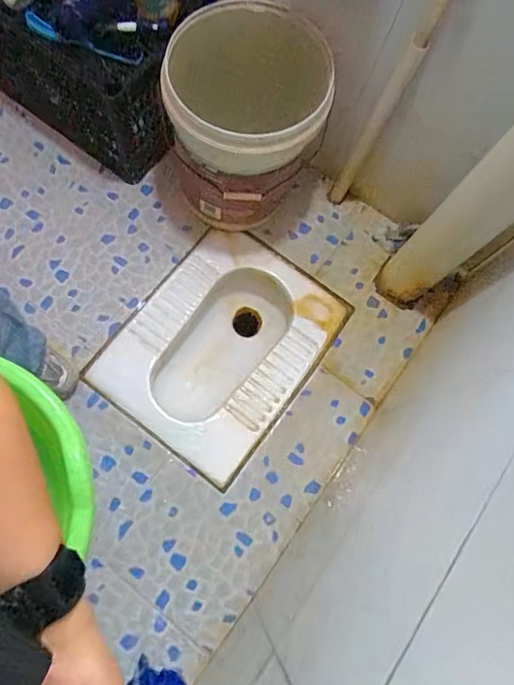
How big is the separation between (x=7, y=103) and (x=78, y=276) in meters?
0.513

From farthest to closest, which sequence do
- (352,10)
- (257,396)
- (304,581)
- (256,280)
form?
(256,280)
(257,396)
(304,581)
(352,10)

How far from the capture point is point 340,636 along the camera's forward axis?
898 millimetres

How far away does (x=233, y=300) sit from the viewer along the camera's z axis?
4.089 ft

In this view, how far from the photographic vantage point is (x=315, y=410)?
3.530 ft

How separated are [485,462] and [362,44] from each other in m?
0.793

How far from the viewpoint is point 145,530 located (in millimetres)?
960

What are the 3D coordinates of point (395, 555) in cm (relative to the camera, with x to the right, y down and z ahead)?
(26.2, 40.9, 94.4)

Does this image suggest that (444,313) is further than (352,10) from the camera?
Yes

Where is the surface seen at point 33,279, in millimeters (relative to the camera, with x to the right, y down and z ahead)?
(-526, -148, 1080)

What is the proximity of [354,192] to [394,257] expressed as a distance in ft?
0.621

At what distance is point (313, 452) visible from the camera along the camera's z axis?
104.3 centimetres

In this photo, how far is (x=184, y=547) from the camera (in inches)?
37.69

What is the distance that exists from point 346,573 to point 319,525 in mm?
97

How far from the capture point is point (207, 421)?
104.4cm

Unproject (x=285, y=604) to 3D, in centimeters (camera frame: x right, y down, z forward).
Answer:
(5.2, 50.1, 92.6)

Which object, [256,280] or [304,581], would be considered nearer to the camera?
[304,581]

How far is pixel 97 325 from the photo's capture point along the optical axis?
3.491 ft

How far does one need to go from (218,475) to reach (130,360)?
320mm

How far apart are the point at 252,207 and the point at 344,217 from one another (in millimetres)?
274

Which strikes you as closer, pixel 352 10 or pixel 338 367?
pixel 352 10

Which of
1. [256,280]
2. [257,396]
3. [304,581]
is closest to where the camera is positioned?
[304,581]

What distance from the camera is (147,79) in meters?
0.965
